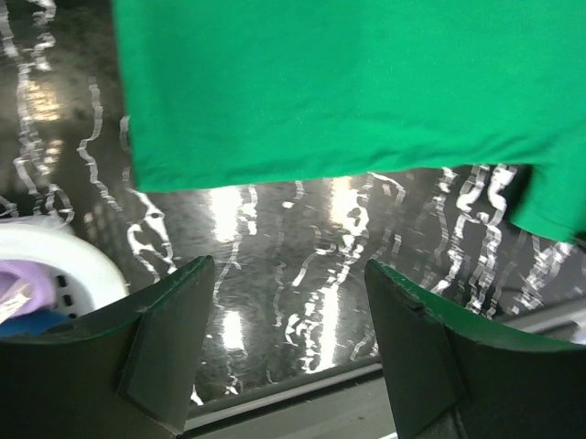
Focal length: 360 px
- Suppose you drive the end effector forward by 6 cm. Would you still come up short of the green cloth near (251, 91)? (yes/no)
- yes
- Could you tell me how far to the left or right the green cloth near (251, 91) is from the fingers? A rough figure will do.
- left: 3 cm
